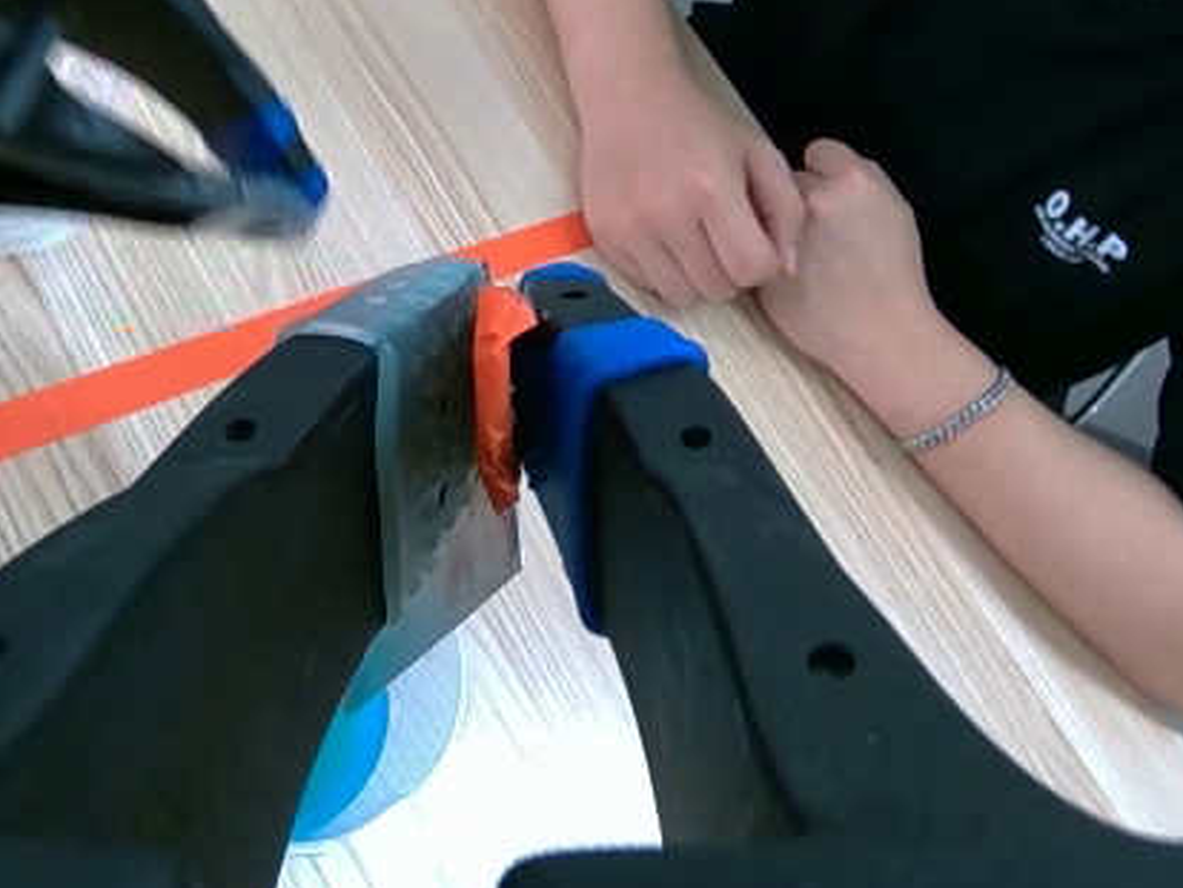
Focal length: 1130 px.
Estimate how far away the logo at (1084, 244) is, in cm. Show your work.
Actual size ~ 5.0 cm
Opposite edges: (1039, 206), (1113, 269)
Size in the image = sqrt((1113 - 1039)**2 + (269 - 206)**2) = 97 px
Distance from the camera = focal length * actual size / size in the image = 1130 * 5.0 / 97 = 58.2 cm
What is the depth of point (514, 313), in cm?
12.0
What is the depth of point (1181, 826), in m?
0.54
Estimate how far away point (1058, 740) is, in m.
0.53
